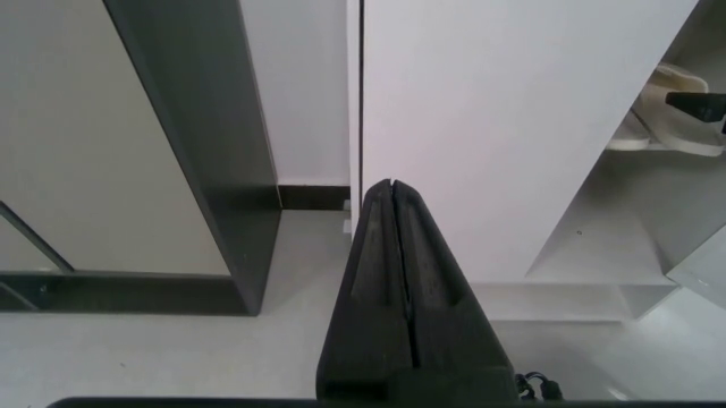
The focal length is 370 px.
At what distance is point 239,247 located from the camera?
0.543m

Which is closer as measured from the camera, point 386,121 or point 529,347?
point 386,121

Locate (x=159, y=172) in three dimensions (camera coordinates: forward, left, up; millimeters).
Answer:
(388, 212, 40)

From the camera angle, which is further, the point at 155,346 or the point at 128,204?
the point at 155,346

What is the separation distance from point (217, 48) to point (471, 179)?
1.066 feet

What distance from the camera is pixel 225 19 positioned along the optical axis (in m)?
0.448

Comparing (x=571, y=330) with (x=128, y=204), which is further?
(x=571, y=330)

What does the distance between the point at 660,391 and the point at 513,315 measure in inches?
9.79

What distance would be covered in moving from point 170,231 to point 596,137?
483 millimetres

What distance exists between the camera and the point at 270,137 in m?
0.657

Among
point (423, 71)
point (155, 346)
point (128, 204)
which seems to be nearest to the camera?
point (423, 71)

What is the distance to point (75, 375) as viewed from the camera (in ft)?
1.921

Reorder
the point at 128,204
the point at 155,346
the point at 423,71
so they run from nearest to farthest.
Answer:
the point at 423,71, the point at 128,204, the point at 155,346

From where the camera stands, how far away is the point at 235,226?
0.524 metres

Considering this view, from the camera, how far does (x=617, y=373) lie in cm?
61.5

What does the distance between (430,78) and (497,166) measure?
122 millimetres

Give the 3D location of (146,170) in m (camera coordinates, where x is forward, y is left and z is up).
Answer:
(0.387, 0.225, 0.042)

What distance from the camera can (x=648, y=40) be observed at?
27.4cm

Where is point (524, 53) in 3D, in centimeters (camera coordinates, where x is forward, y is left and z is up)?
(28.1, -12.3, 11.9)

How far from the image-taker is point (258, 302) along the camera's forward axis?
0.635 m

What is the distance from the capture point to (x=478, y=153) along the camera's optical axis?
356 millimetres

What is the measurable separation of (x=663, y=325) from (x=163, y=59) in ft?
2.816

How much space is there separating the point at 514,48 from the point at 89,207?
0.477 metres
